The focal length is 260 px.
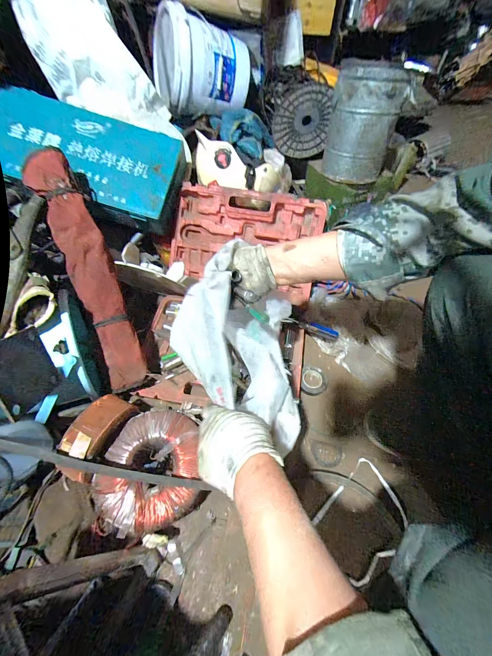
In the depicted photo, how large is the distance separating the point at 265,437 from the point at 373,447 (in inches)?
13.87

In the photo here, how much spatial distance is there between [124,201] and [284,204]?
1.237 ft

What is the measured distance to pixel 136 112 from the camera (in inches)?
28.73

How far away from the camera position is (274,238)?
2.198ft

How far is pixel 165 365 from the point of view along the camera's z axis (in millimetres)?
609

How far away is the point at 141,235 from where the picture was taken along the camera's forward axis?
71.1 cm

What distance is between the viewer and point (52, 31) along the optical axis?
2.064 ft

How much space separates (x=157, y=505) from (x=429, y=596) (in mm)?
365

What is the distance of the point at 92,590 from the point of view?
36.9 cm

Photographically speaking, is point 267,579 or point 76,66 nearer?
point 267,579

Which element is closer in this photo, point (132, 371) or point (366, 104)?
point (132, 371)

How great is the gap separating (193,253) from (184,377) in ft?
1.097

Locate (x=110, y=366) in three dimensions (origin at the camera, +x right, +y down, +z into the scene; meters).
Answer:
(-0.271, 0.077, 0.515)

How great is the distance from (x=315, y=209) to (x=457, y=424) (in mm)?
561

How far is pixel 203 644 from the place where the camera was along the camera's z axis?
12.73 inches

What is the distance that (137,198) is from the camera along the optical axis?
59.2cm

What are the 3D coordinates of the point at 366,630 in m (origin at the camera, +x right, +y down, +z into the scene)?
(0.071, 0.178, 0.152)

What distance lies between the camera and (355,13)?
3.934 ft

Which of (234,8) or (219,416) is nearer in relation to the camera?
(219,416)

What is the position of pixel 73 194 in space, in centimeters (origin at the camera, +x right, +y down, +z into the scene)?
(-33.9, -26.2, 50.6)

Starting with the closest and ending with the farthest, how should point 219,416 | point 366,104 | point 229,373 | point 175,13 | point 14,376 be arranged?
1. point 219,416
2. point 229,373
3. point 14,376
4. point 366,104
5. point 175,13

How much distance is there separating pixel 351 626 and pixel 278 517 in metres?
0.081

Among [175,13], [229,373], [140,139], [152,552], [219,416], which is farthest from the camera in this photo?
[175,13]
